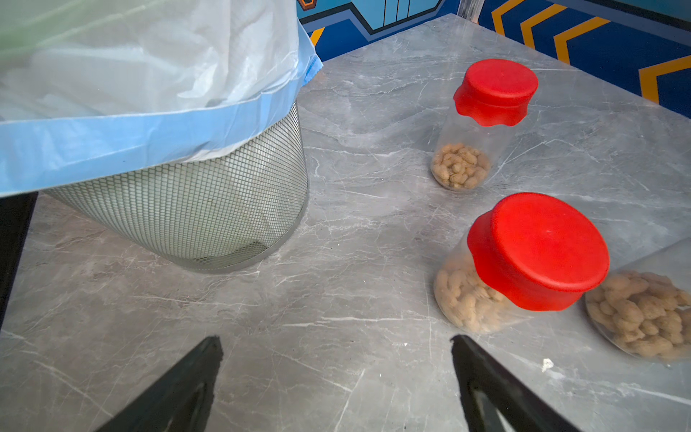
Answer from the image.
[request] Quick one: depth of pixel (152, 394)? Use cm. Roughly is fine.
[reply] Approximately 7 centimeters.
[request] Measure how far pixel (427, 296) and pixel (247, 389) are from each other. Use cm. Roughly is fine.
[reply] Approximately 20 centimeters.
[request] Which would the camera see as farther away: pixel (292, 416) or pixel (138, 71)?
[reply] Pixel (292, 416).
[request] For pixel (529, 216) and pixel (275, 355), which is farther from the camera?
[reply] Pixel (275, 355).
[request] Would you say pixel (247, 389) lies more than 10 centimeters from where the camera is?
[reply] Yep.
